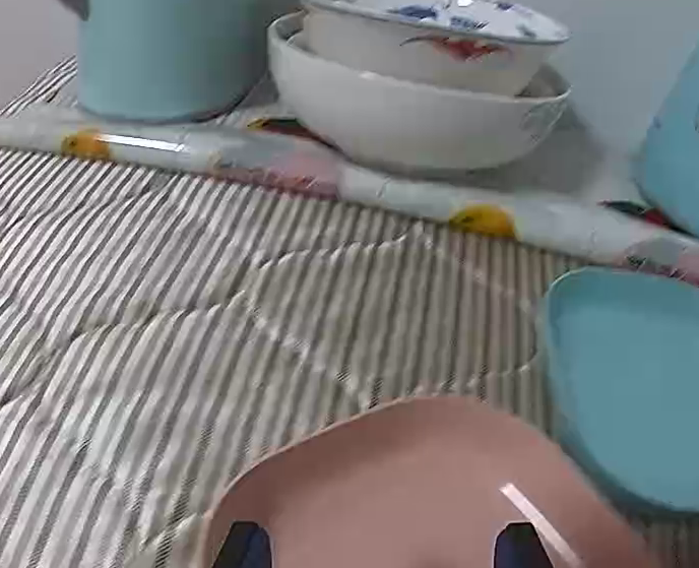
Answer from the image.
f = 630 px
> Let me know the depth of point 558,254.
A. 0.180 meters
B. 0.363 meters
B
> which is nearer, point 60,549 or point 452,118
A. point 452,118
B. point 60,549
B
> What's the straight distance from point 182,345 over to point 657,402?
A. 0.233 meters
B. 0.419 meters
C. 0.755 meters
A
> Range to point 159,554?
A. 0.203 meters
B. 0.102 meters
A
